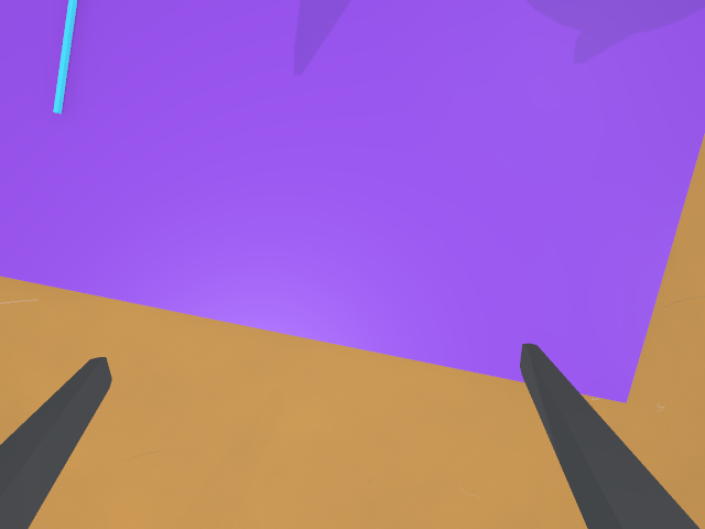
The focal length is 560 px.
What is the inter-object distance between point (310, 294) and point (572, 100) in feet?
0.43

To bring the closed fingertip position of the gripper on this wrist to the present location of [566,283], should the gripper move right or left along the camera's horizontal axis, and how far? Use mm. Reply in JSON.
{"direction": "right", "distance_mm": 98}

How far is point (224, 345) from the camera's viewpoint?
0.24 m

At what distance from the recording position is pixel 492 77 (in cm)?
22.4

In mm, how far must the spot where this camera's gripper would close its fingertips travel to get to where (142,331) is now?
150

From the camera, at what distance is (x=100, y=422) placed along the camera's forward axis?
9.71 inches

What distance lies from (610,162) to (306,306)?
13.8 centimetres

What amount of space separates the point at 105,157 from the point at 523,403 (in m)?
0.20

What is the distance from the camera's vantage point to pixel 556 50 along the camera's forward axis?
0.730 feet

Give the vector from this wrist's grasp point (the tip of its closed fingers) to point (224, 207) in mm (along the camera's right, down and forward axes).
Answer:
(-45, -43, 117)

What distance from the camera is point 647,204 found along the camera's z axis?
23.1cm

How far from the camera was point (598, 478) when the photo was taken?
0.259ft

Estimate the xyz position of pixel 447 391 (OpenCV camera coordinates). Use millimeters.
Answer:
(41, 55, 244)

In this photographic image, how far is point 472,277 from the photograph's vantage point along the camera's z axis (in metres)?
0.24

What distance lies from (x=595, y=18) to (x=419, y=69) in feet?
0.23

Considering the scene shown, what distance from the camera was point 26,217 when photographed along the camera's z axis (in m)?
0.23

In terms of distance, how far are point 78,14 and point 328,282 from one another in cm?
14.5

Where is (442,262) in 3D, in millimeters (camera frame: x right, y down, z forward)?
(37, -1, 235)

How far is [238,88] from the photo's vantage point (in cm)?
22.5

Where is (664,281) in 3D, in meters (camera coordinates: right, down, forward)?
(0.132, 0.007, 0.237)

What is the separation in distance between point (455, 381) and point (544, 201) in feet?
0.28
